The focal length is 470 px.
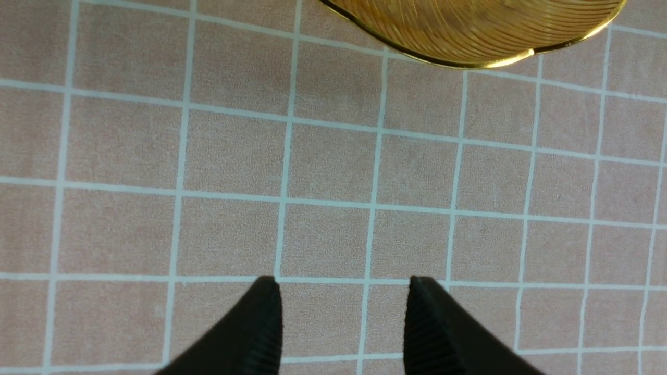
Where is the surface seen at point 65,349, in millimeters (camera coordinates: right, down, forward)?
(-120, 70, 210)

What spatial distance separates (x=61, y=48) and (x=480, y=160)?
219 millimetres

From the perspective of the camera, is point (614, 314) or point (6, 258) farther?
point (614, 314)

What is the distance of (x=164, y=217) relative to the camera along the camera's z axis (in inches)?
8.70

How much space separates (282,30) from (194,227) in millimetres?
106

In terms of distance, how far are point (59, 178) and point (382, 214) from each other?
0.156m

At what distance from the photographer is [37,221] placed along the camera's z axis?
0.204 meters

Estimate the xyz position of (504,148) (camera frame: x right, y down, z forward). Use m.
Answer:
(0.100, -0.027, 0.280)

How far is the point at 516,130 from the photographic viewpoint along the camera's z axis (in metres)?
0.282

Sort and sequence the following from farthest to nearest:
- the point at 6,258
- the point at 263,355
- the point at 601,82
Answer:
the point at 601,82
the point at 6,258
the point at 263,355

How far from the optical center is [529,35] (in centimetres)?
25.1

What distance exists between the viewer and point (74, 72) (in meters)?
0.207

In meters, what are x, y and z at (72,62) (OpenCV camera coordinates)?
(-0.115, -0.057, 0.206)

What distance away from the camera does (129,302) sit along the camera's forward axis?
0.217 m

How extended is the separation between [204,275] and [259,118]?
0.081 meters

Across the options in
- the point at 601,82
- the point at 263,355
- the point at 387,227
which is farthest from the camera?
the point at 601,82

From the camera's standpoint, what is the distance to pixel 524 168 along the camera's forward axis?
28.5 centimetres

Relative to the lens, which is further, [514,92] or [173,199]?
[514,92]

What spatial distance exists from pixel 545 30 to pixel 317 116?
0.131m

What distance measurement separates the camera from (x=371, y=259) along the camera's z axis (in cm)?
25.5

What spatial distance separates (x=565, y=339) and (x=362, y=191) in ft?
0.554

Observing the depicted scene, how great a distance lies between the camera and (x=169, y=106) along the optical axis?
0.220 metres

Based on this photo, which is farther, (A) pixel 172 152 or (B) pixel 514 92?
(B) pixel 514 92
